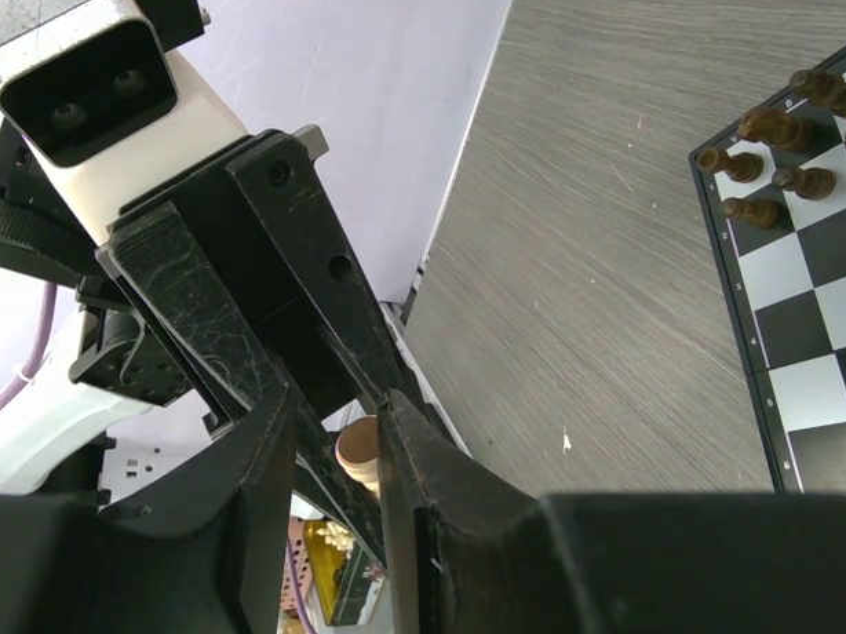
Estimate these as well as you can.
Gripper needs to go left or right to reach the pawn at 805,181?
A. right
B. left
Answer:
A
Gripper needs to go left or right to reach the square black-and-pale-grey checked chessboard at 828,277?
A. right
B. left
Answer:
A
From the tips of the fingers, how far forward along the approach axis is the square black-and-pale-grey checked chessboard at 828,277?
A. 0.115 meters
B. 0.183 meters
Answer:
A
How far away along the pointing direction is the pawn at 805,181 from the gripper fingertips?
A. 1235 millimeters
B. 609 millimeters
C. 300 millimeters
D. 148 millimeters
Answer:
D
